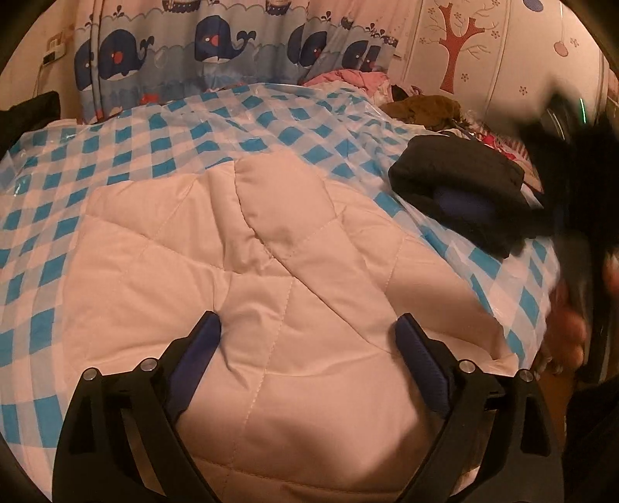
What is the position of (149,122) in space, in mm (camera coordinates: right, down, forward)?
(-445, -364, 491)

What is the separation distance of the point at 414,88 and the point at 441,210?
4.588 ft

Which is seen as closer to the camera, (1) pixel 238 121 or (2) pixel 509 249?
(2) pixel 509 249

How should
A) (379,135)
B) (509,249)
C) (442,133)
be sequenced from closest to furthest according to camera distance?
(509,249) → (379,135) → (442,133)

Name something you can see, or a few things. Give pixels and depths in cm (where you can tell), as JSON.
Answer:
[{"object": "whale-print curtain", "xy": [217, 43]}, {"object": "blue-checked bed cover", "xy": [116, 155], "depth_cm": 42.8}, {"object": "folded dark garment", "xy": [460, 186], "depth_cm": 31.8}]

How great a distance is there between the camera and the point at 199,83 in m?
0.69

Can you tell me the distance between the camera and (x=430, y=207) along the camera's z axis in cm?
35.0

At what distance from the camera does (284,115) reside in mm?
612

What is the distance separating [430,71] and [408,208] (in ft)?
4.69

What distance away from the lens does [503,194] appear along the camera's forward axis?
277 millimetres

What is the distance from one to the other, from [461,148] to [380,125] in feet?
1.53

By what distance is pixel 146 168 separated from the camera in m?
0.41

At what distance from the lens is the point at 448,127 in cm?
92.0

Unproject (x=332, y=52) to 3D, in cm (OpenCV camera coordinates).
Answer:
(13.4, -103.6, 92.0)

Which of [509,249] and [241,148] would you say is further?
[241,148]

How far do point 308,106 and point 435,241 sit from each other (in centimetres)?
60.7

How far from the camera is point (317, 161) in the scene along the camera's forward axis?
47.6 centimetres

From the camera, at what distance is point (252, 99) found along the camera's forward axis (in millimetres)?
625
